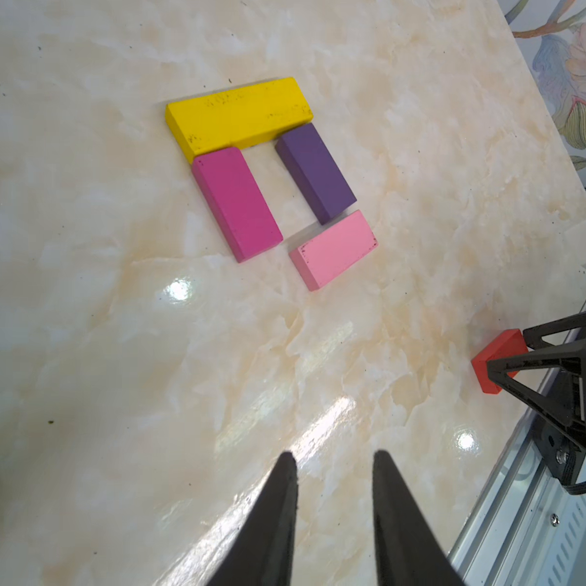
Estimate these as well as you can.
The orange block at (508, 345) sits 9.9 inches from the gripper's fingertips.
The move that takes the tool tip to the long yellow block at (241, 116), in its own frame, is 2.3 inches to the left, 3.3 inches up and 6.3 inches forward.
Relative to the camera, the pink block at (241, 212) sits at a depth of 7.5 inches.
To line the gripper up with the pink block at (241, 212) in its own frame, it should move 2.2 inches to the left and 1.5 inches up.
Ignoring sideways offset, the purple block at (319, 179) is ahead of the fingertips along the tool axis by 6.6 inches.
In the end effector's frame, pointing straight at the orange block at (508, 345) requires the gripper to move down.
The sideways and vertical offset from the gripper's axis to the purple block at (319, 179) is 0.4 inches to the left and 1.9 inches up.
